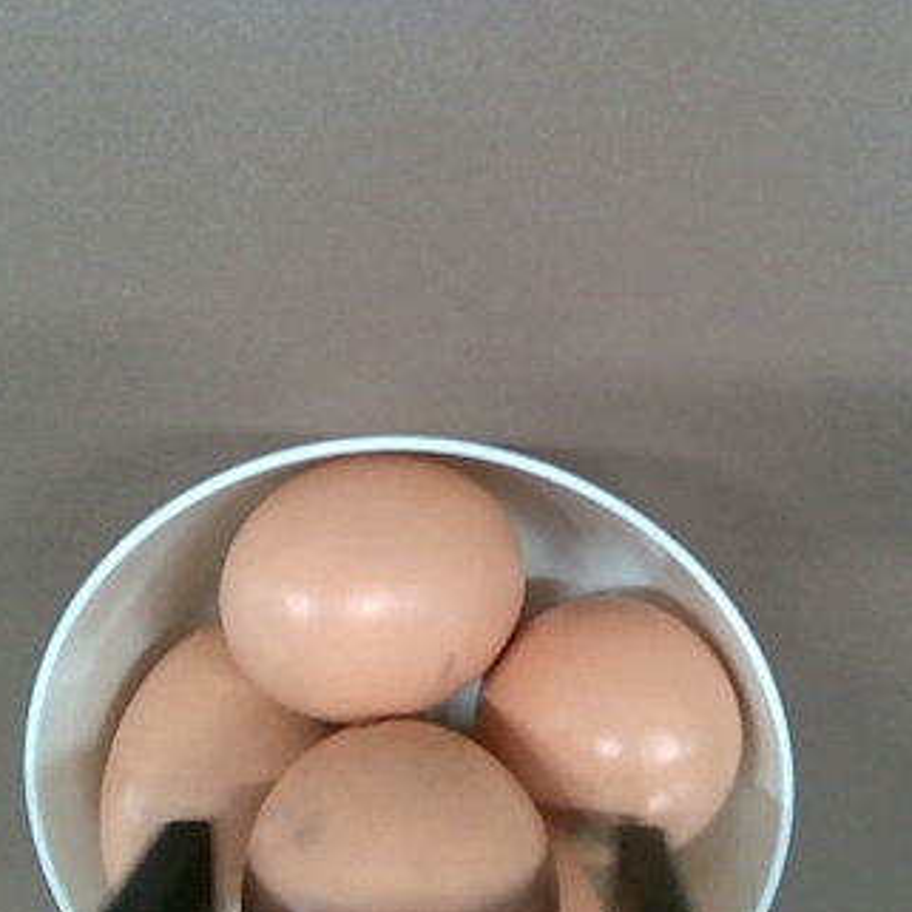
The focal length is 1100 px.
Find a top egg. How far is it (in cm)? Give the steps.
Pixel: (376, 575)
Edges: (220, 588), (521, 588)
Size in pixels = 521 - 220 = 301 px
True size: about 4.5 cm
Depth = focal length * true size / size in pixels = 1100 * 4.5 / 301 = 16.4 cm
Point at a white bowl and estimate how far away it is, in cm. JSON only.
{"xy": [589, 544], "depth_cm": 18.3}
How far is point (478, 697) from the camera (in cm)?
18.2
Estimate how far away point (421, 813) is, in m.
0.144
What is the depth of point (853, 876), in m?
0.227
